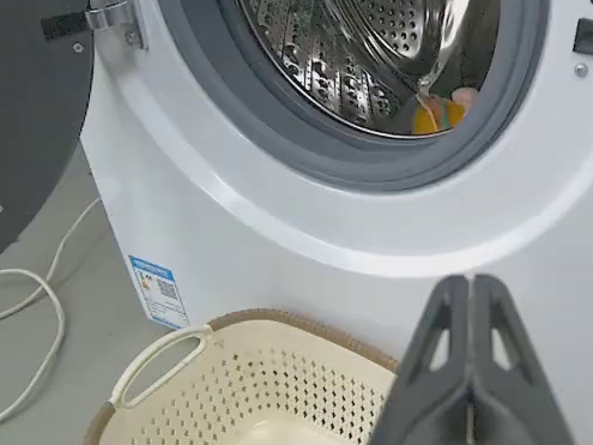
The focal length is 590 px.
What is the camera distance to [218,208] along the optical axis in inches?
25.16

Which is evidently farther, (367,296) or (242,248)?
(242,248)

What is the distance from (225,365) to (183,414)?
0.06 meters

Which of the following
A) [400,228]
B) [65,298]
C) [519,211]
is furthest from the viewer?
[65,298]

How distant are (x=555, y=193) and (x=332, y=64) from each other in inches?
19.51

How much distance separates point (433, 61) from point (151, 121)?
1.354ft

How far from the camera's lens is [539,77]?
38.6 centimetres

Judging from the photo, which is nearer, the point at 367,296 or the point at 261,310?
the point at 367,296

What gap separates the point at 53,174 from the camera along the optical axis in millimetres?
587

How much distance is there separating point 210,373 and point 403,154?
0.32 m

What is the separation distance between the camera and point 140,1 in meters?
0.58

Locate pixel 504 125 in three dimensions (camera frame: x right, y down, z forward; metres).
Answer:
(0.153, -0.074, 0.424)

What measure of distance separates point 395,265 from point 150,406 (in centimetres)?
27.8

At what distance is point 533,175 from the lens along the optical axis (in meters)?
0.42

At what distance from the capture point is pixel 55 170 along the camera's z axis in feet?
1.93

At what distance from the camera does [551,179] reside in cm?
41.3

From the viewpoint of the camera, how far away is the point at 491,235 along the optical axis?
470mm

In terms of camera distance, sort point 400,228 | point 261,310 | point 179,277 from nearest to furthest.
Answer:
point 400,228
point 261,310
point 179,277

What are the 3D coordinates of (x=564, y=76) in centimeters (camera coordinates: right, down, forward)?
(17.8, -10.1, 37.4)

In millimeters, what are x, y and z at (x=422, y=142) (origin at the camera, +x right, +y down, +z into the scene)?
(108, -71, 509)

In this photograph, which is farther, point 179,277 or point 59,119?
point 179,277

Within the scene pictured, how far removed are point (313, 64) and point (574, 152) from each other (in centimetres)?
50.0

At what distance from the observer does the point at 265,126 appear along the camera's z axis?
0.57m
